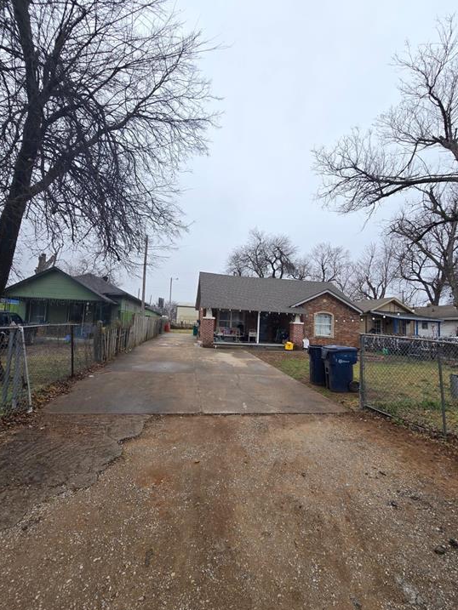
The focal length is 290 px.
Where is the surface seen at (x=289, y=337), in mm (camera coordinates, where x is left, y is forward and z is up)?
(-4009, 19484, -2142)

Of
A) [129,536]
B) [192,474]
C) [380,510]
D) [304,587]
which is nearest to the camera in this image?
[304,587]

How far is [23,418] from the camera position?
15.4 ft

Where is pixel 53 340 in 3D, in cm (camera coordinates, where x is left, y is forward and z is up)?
(582, 972, -119)

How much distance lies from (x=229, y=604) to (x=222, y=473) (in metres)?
1.48

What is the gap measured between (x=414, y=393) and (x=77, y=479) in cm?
818

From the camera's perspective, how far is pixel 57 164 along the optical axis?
5.28 m

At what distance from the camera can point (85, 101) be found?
545 cm

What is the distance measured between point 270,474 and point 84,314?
1989cm

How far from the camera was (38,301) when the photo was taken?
1921 centimetres

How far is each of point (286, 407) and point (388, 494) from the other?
2.86 meters

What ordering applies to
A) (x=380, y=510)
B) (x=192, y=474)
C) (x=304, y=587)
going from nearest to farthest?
(x=304, y=587) < (x=380, y=510) < (x=192, y=474)

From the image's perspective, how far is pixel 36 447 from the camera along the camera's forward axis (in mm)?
3713

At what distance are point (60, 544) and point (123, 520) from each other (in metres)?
0.45

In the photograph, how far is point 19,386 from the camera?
5.59 meters

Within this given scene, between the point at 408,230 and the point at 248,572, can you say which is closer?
the point at 248,572

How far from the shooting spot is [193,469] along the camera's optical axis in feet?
10.9

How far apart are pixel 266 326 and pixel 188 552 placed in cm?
1947

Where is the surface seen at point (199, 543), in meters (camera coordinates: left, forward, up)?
(0.22, 2.23, -1.81)

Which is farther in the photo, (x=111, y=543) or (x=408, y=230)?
(x=408, y=230)

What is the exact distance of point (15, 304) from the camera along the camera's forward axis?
2092cm

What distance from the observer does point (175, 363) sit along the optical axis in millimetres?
10767

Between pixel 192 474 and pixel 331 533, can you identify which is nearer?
pixel 331 533
